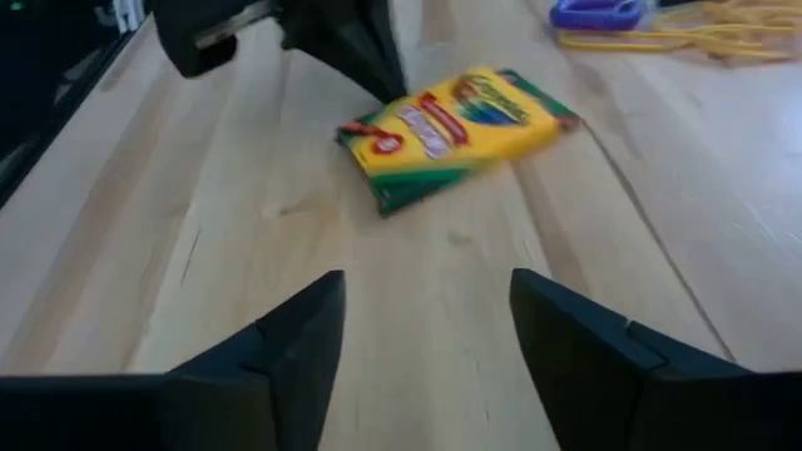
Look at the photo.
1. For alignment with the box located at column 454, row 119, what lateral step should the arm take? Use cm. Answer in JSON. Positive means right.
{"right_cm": 1.8}
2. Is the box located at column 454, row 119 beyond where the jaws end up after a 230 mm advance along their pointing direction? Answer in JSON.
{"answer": false}
